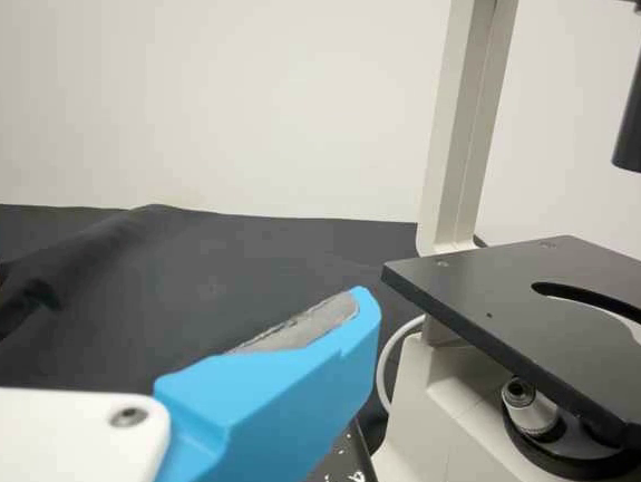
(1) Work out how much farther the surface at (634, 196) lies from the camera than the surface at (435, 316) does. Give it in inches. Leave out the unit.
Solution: 24.6
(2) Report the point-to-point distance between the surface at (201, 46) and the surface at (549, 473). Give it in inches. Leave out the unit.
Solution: 33.3
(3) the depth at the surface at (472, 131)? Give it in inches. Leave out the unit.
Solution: 13.7
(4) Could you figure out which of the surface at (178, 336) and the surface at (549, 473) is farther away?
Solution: surface at (178, 336)
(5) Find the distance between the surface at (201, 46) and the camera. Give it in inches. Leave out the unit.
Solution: 34.6
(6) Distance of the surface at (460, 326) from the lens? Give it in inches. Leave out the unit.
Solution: 10.1
